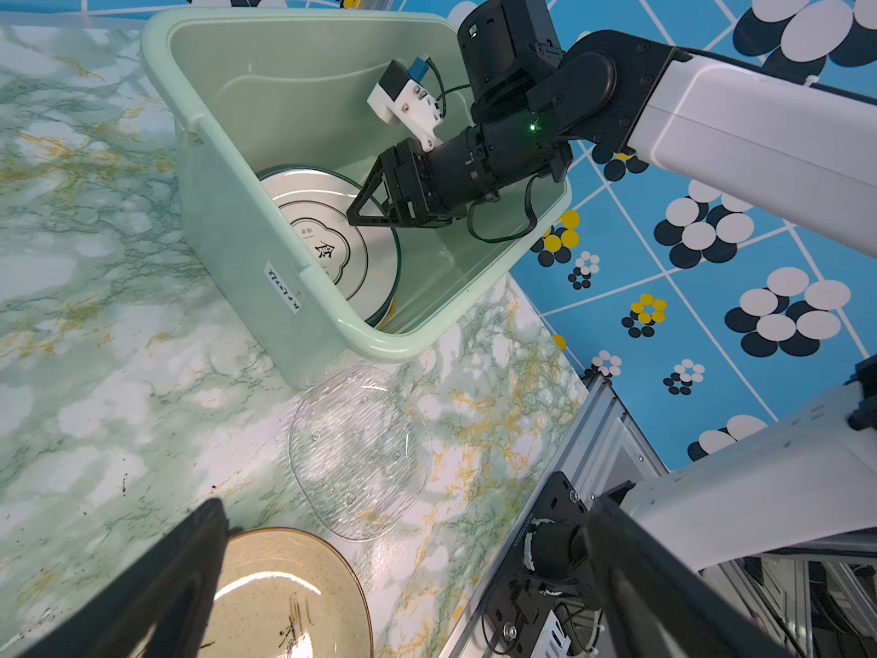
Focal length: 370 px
Which way must you shift to be aligned with the white plate at pixel (354, 252): left or right?
=> From what I can see, left.
whats the distance gripper tips -> the mint-green plastic bin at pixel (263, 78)
=> About 0.329 m.
Compute the x-y correction (end-effector frame, no approach) needed to point the gripper at the beige plate at pixel (289, 601).
=> Go 0.092 m to the left and 0.245 m down.
if the hand moves 0.2 m straight ahead, does it still fall short of the beige plate at pixel (289, 601)
=> No.
